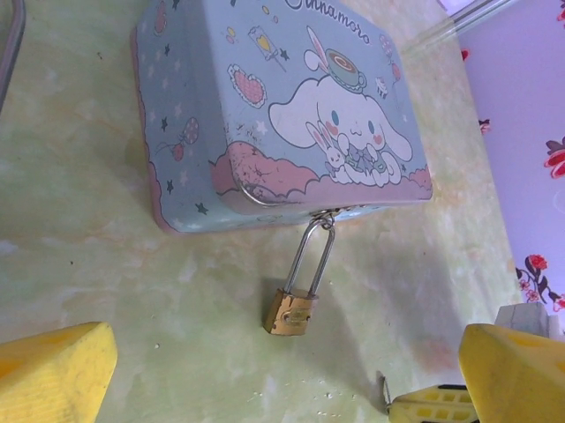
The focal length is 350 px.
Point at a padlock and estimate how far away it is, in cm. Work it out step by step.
Location: (289, 316)
Edges: (281, 335), (330, 215)
Apparent size = √((330 − 281)² + (335 − 215)²) = 130 px
Real size ≈ 7.6 cm
Distance from the camera = focal length × real size ÷ apparent size = 350 × 7.6 ÷ 130 = 20.5 cm
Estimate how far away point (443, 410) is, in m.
0.229
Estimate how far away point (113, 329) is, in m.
0.152
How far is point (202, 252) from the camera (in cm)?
19.2
